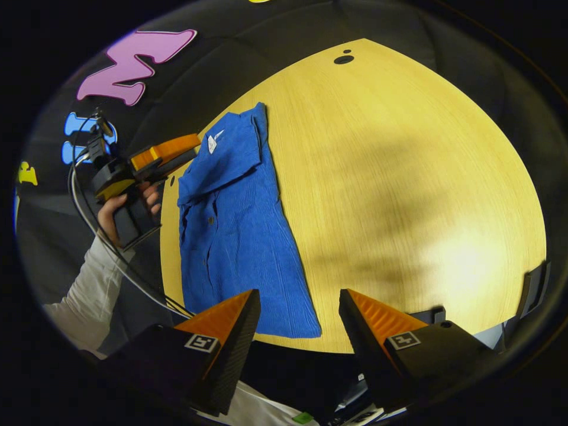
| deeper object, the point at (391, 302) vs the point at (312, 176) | The point at (312, 176). |
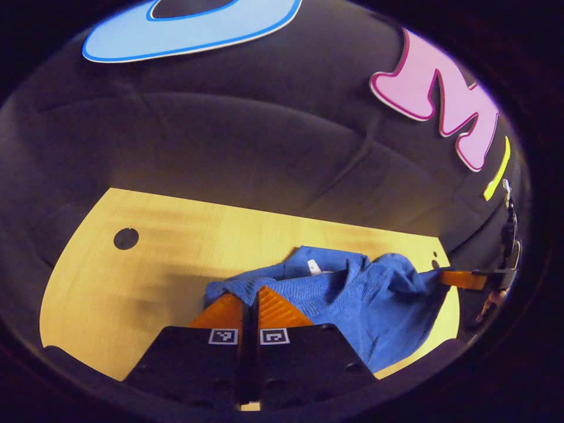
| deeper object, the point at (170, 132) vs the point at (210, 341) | The point at (170, 132). |
